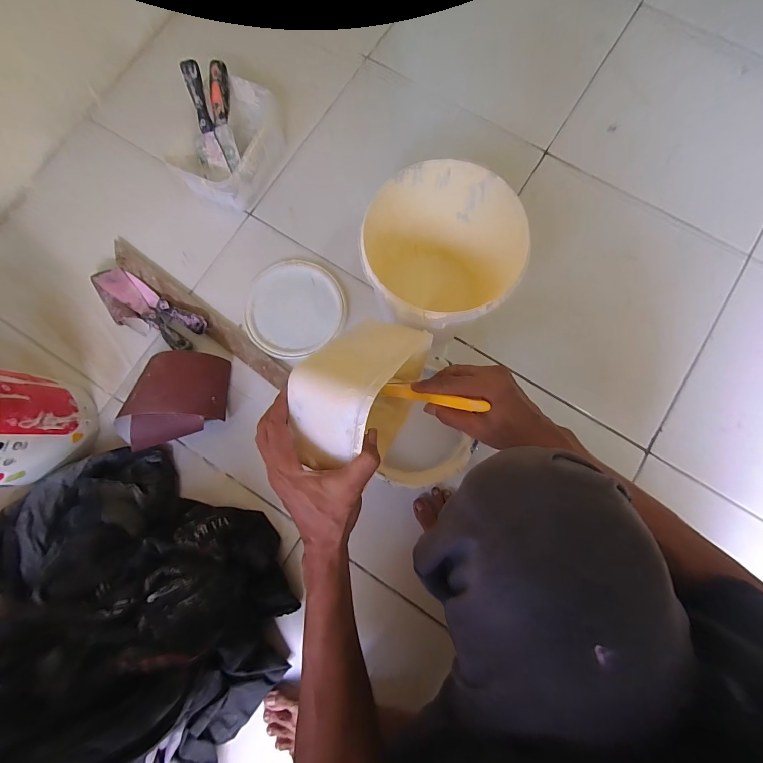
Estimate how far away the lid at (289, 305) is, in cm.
63.1
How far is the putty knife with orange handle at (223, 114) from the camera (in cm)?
62.1
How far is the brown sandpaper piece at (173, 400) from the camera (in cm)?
57.0
